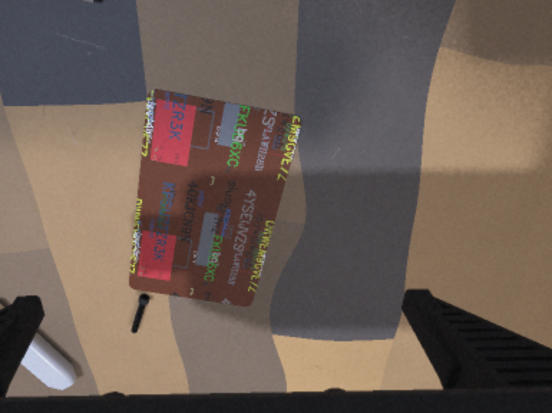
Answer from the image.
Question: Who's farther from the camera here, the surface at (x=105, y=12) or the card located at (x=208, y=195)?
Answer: card located at (x=208, y=195)

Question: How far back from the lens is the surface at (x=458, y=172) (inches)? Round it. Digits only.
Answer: 7

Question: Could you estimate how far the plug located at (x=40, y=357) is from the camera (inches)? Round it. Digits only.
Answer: 7

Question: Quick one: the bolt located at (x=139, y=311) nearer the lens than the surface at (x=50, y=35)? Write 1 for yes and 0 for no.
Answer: 0

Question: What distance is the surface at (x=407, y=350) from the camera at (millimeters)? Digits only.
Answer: 211

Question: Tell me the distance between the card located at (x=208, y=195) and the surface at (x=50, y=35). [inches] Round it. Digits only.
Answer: 3

